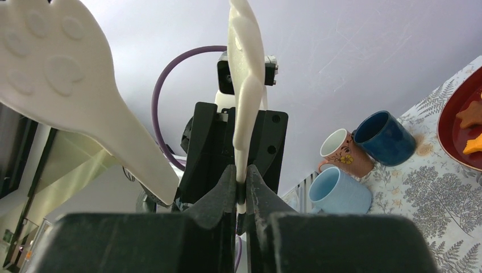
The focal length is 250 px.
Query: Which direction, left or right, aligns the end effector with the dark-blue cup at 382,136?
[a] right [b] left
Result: [a] right
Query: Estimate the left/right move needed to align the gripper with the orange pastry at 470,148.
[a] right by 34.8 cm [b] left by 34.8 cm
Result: [a] right by 34.8 cm
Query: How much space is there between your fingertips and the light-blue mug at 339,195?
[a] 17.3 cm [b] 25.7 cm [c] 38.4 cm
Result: [c] 38.4 cm
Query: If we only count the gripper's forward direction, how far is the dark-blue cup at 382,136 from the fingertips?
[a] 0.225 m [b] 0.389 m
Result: [a] 0.225 m
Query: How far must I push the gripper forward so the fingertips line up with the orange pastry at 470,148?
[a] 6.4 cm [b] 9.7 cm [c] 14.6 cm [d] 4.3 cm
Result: [c] 14.6 cm
